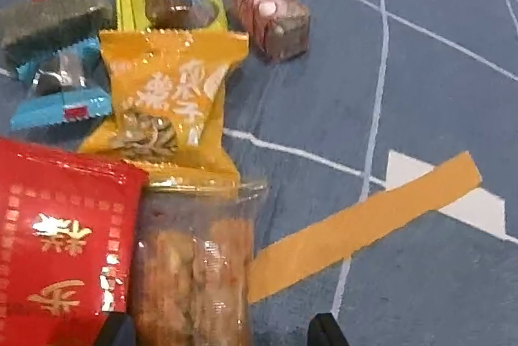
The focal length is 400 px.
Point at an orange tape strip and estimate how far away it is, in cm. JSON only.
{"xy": [328, 241], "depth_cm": 15.6}
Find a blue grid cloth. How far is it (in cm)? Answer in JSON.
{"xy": [443, 46], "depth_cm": 20.5}
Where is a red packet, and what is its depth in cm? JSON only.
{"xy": [57, 215], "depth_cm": 12.3}
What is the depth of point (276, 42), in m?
0.174
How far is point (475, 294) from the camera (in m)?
0.150
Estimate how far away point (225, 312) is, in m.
0.131
